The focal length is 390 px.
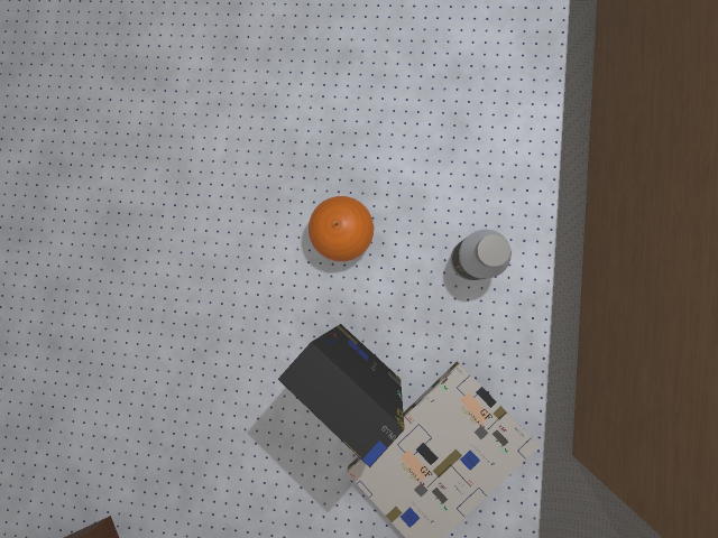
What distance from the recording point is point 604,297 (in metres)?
1.00

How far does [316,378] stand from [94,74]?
0.53 metres

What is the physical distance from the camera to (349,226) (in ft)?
1.38

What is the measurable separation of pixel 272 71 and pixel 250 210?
0.18 meters

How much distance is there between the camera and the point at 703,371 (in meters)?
0.67

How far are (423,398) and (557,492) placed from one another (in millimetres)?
943

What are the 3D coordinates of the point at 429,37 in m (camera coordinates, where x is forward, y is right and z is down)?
(0.494, 0.088, -0.291)

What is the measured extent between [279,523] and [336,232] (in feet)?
1.18

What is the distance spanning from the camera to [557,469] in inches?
43.70

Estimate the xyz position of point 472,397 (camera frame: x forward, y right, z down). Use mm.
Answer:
(448, 130, 146)

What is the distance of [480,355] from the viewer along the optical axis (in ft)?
1.53

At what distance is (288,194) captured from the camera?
0.50m

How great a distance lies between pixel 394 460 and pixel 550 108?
457mm

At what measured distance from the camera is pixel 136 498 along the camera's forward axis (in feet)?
1.62

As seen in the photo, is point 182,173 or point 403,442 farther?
point 182,173

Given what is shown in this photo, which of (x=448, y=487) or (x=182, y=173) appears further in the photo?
(x=182, y=173)

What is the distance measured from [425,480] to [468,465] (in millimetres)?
51

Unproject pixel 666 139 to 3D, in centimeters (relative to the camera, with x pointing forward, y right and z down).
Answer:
(81.0, 63.4, -26.7)

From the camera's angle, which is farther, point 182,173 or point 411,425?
point 182,173

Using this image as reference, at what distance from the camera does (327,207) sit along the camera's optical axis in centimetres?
42.8

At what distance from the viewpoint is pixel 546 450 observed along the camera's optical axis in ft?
3.66
